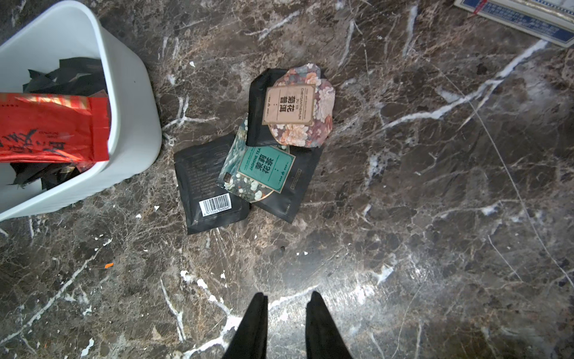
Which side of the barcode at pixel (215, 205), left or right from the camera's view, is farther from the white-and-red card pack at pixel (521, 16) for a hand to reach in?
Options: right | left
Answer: left
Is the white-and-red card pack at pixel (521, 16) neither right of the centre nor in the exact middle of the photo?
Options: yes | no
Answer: no
